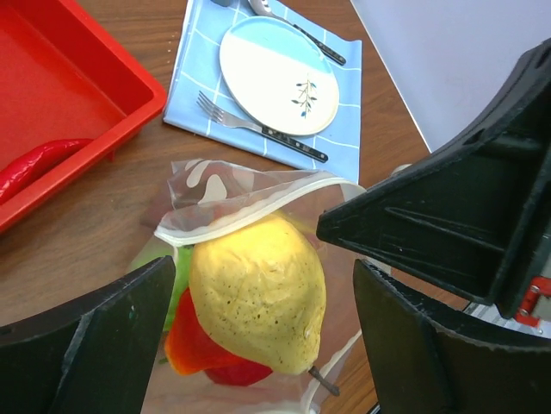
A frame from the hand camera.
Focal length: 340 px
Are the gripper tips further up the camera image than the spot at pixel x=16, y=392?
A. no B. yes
B
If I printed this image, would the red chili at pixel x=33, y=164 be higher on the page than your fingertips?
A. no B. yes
B
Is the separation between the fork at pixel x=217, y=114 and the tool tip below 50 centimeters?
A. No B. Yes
B
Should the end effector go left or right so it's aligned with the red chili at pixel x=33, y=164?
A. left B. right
A
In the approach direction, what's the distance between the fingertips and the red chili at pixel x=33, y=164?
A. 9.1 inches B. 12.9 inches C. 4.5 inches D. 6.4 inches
D
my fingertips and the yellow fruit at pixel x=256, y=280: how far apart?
0.4 inches
